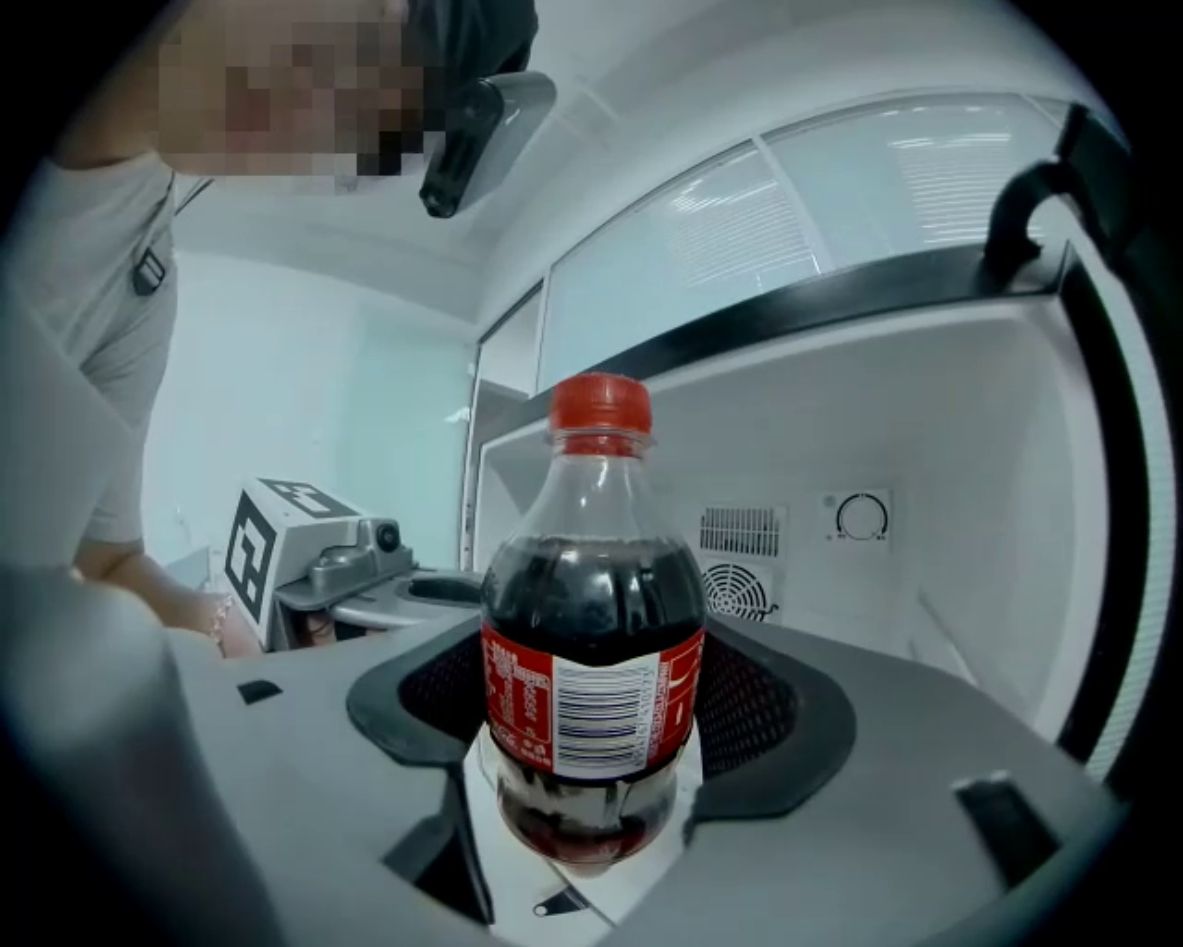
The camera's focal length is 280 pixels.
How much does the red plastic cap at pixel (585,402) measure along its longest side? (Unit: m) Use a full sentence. The object referred to as the red plastic cap at pixel (585,402) is roughly 0.032 m long.
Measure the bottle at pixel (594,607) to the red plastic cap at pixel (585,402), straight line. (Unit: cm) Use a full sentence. The 3D distance between the bottle at pixel (594,607) and the red plastic cap at pixel (585,402) comes to 5.8 cm.
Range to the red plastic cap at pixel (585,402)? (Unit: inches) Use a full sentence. The distance from the camera to the red plastic cap at pixel (585,402) is 3.3 in.
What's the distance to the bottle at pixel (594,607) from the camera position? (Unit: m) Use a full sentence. From the viewpoint of this photo, the bottle at pixel (594,607) is 0.066 m away.
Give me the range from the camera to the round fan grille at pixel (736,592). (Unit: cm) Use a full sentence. Along the camera's viewing axis, the round fan grille at pixel (736,592) is 25.5 cm out.
